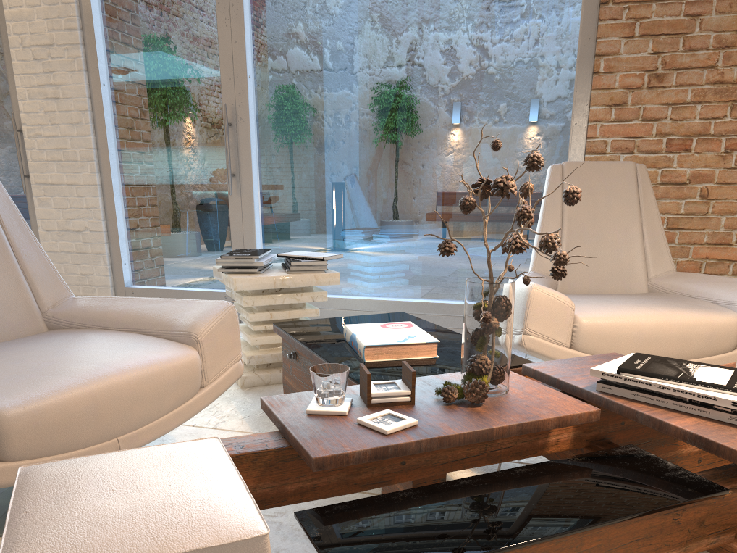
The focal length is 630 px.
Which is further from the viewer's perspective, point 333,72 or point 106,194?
point 106,194

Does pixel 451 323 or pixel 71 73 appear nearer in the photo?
pixel 451 323

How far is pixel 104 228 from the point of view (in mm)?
4327

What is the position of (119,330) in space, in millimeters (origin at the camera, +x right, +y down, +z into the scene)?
(-803, 175, 2040)

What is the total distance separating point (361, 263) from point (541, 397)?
8.19ft

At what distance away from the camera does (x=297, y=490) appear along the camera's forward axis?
4.27 ft

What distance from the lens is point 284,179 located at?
4009mm

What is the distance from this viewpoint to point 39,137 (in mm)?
4356

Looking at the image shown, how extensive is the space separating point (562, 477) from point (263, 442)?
2.04 ft

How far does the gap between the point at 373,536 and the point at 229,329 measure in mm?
1090

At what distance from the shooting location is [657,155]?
10.9 feet

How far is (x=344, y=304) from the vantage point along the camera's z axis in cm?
393

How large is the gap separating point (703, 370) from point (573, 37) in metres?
2.45

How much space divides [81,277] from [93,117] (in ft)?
3.41

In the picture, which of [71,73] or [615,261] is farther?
[71,73]

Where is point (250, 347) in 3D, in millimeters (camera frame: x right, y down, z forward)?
(-568, 341, 3038)

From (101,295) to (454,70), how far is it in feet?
8.87

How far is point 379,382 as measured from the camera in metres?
1.51

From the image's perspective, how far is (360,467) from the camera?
1.35m

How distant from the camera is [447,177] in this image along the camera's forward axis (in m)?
3.73

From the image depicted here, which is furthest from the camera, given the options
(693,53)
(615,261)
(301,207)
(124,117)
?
(124,117)

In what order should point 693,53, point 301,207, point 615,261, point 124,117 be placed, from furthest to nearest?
point 124,117 → point 301,207 → point 693,53 → point 615,261

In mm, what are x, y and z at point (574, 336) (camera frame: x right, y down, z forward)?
(767, 223, 2352)
